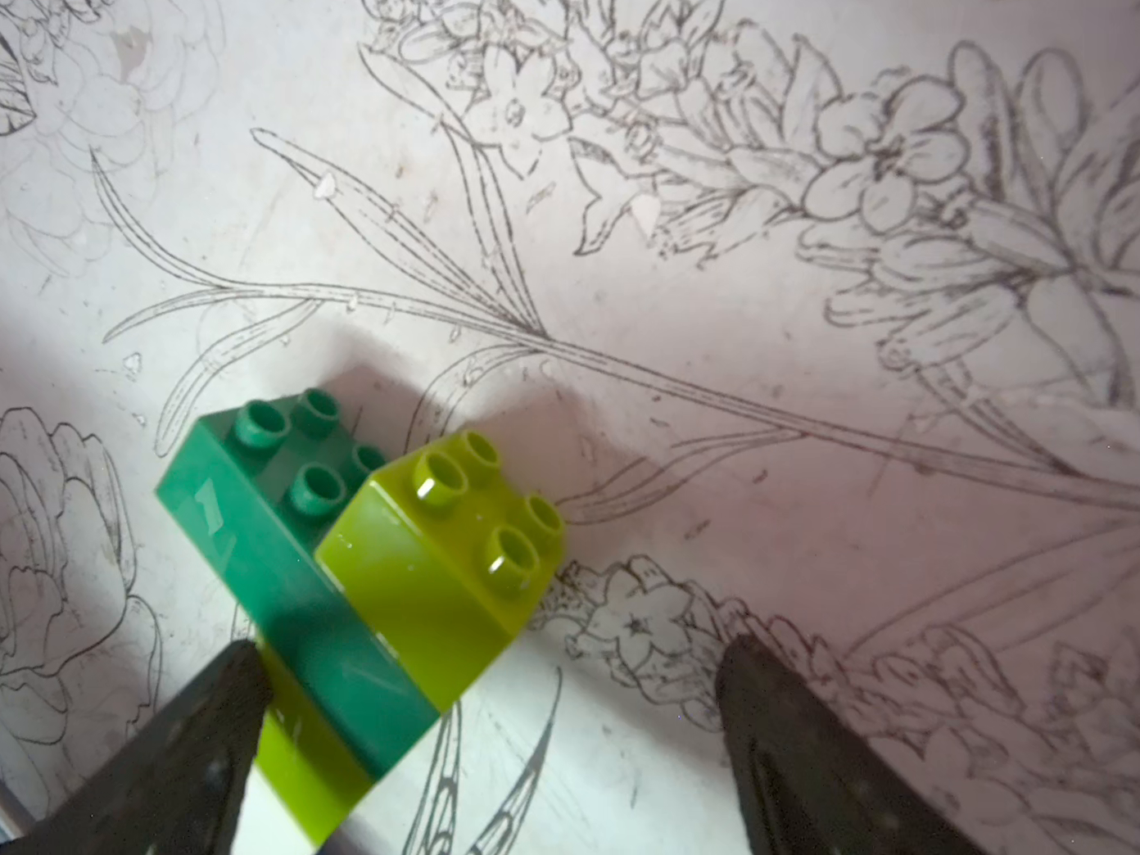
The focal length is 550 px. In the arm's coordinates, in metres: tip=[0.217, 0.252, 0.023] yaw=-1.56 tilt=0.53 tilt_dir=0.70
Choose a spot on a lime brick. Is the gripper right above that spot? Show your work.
Lime brick: pixel (443, 554)
Where the gripper would land: (496, 672)
Gap right in the image ≈ -0.005 m
Gap up in the image ≈ 0.024 m
Image right, in the arm's axes = (cos(yaw), sin(yaw)) = (cos(-1.56), sin(-1.56)) = (0.011, -1.000)
Image up, in the arm's axes = (-sin(yaw), cos(yaw)) = (1.000, 0.011)
Move = gap right × image right + gap up × image up = -0.005 × (0.011, -1.000) + 0.024 × (1.000, 0.011) = (0.024, 0.005) m
Goal = tip + move = (0.217, 0.252) + (0.024, 0.005) = (0.241, 0.257) m
Length of the move = √(0.024² + 0.005²) = 0.025 m
Lined up (within 0.02 m)? 0.025 ≥ 0.02, so no
